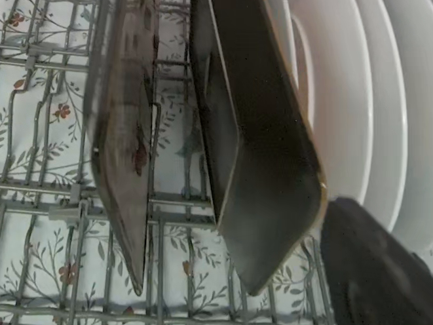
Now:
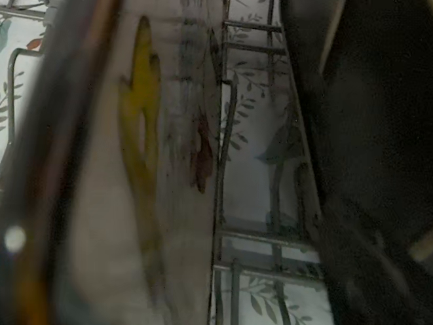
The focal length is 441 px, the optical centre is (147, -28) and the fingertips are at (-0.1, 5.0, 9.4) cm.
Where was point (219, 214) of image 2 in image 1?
[151, 190]
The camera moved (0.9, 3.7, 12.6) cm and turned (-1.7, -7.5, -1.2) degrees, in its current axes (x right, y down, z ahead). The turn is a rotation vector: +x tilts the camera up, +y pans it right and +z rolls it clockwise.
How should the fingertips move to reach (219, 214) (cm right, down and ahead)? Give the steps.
In image 1: (151, 190)
Lens distortion: small, but non-square pixels can throw off triangulation
Depth ~ 22.2 cm
Right of the camera ~ 3.6 cm
Down from the camera ~ 11.4 cm
From the fingertips = (right, down, depth) - fingertips = (3.6, 11.4, 22.2) - (-0.1, 5.0, 9.4) = (3.7, 6.4, 12.8) cm
Between the fingers? no
